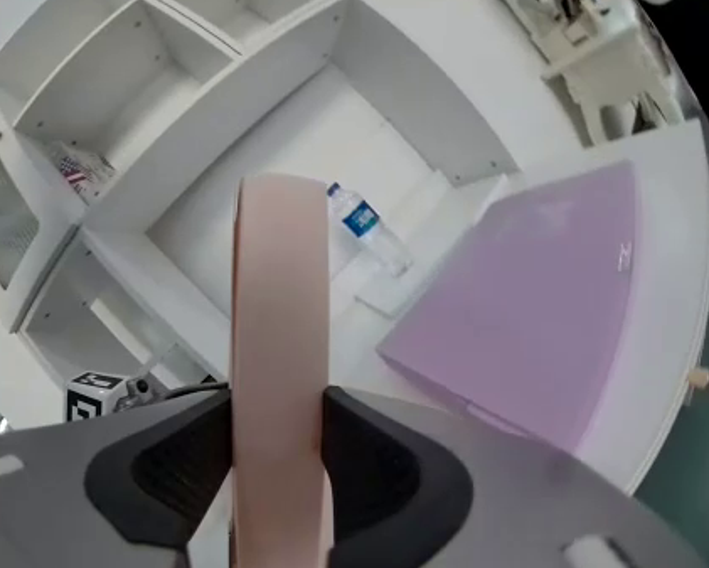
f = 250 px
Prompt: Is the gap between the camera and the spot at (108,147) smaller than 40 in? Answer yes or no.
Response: yes

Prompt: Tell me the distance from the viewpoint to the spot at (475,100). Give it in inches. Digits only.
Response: 17.8

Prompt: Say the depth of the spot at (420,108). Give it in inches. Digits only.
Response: 21.6

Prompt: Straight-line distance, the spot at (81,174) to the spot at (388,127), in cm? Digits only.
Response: 76.6

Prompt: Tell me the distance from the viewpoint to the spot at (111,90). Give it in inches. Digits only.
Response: 12.8

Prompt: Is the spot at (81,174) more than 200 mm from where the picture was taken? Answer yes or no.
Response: yes

